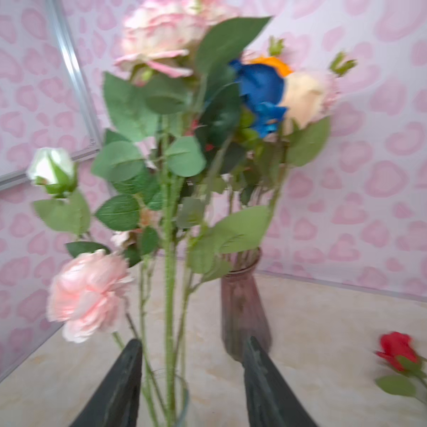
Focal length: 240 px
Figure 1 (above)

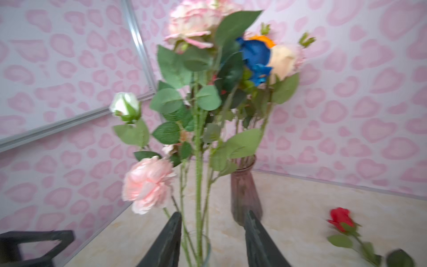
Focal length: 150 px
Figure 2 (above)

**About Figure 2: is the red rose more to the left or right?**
right

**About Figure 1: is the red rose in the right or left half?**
right

